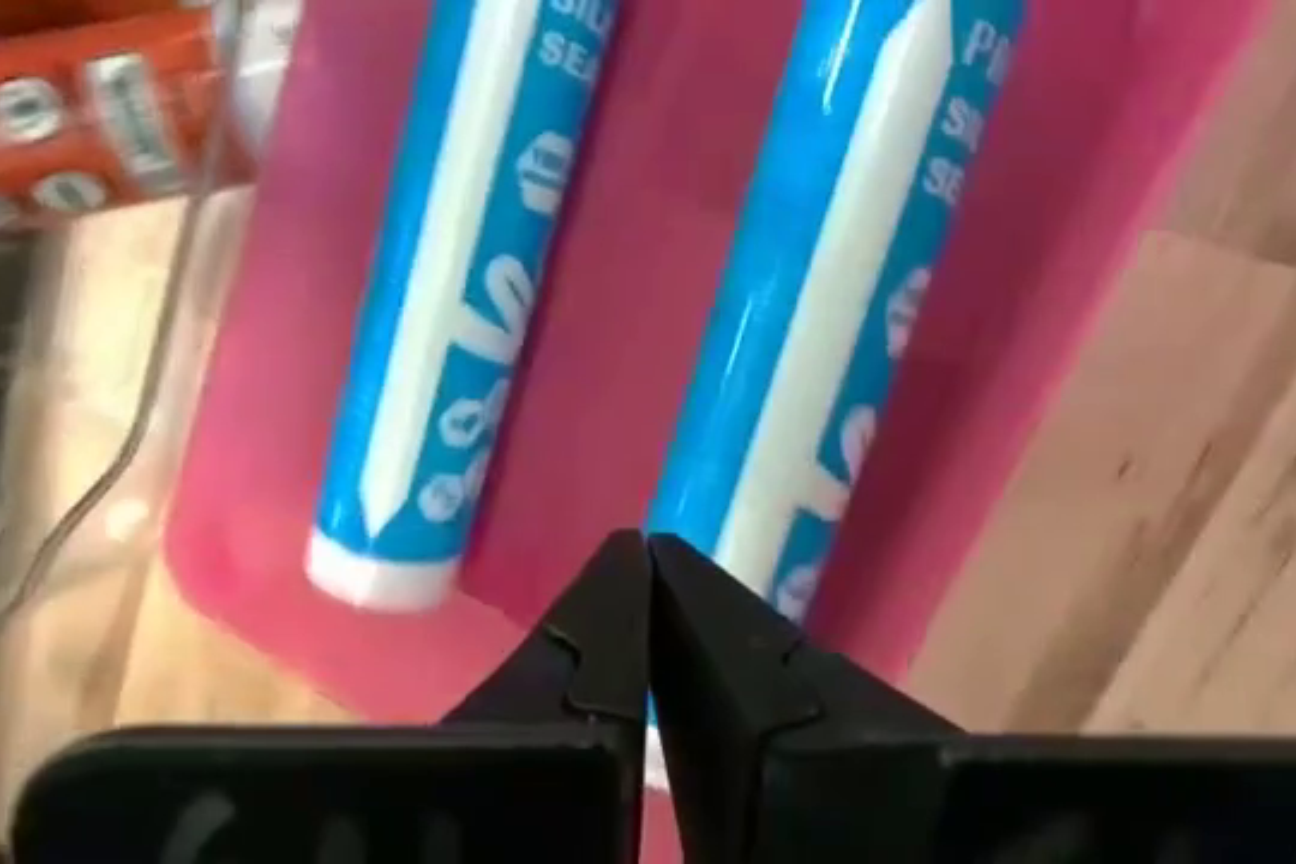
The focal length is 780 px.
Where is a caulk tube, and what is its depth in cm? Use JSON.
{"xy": [514, 49], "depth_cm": 19.3}
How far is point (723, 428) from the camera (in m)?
0.18
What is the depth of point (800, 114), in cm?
17.1
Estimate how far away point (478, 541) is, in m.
0.26
